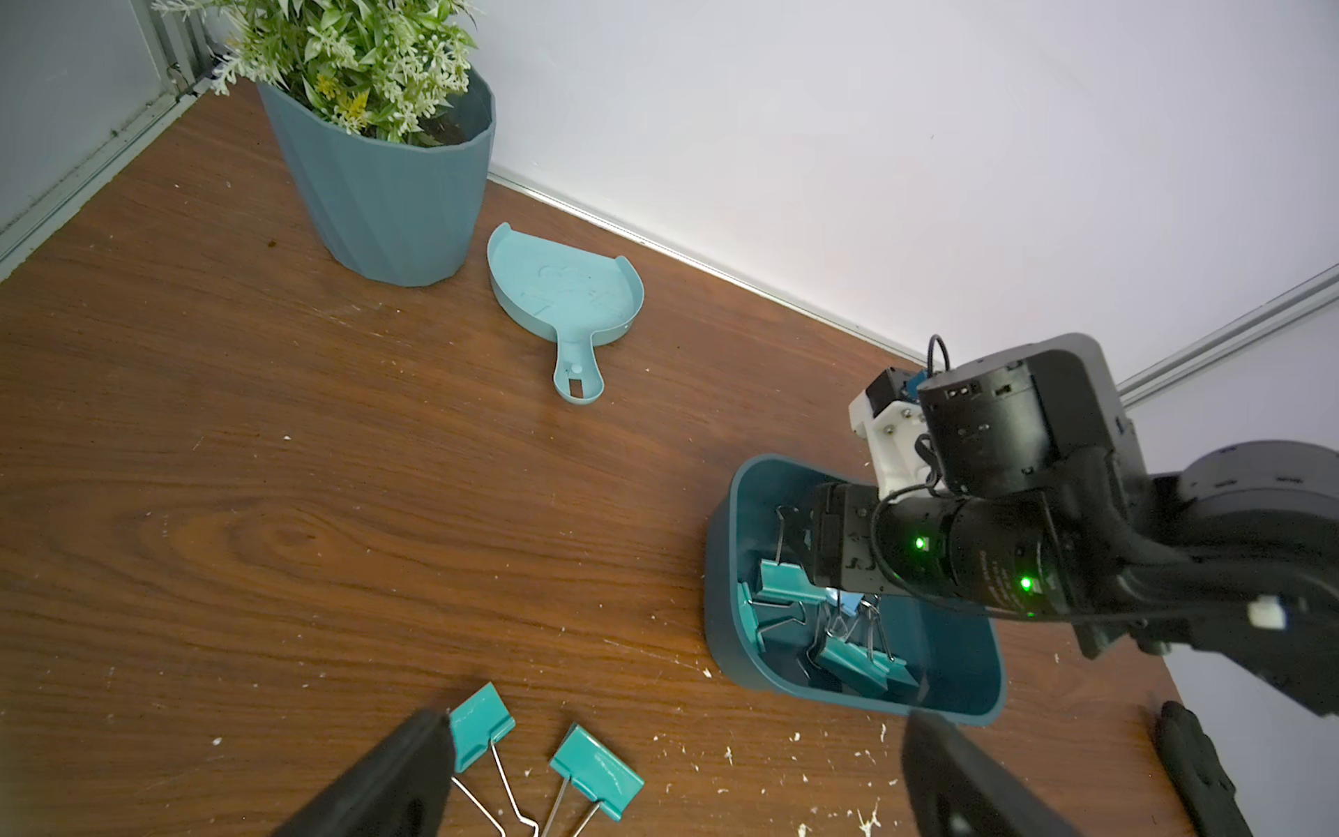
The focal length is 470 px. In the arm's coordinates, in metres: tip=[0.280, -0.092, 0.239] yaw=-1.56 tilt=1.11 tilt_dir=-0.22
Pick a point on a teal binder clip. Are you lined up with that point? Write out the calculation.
Teal binder clip: pixel (588, 768)
Spot straight below the gripper: (502, 757)
Gap right in the image ≈ 0.048 m
Gap up in the image ≈ -0.005 m
Image right, in the arm's axes = (cos(yaw), sin(yaw)) = (cos(-1.56), sin(-1.56)) = (0.011, -1.000)
Image up, in the arm's axes = (-sin(yaw), cos(yaw)) = (1.000, 0.011)
Move = gap right × image right + gap up × image up = 0.048 × (0.011, -1.000) + (-0.005) × (1.000, 0.011) = (-0.004, -0.048) m
Target = tip + move = (0.280, -0.092) + (-0.004, -0.048) = (0.276, -0.140) m
Length of the move = √((-0.004)² + (-0.048)²) = 0.048 m
Lined up (within 0.02 m)? 0.048 ≥ 0.02, so no
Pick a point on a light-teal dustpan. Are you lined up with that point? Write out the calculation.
Light-teal dustpan: pixel (574, 294)
Spot straight below the gripper: (502, 757)
Gap right in the image ≈ -0.002 m
Gap up in the image ≈ 0.351 m
Image right, in the arm's axes = (cos(yaw), sin(yaw)) = (cos(-1.56), sin(-1.56)) = (0.011, -1.000)
Image up, in the arm's axes = (-sin(yaw), cos(yaw)) = (1.000, 0.011)
Move = gap right × image right + gap up × image up = -0.002 × (0.011, -1.000) + 0.351 × (1.000, 0.011) = (0.351, 0.006) m
Target = tip + move = (0.280, -0.092) + (0.351, 0.006) = (0.631, -0.086) m
Length of the move = √(0.351² + 0.006²) = 0.351 m
Lined up (within 0.02 m)? 0.351 ≥ 0.02, so no
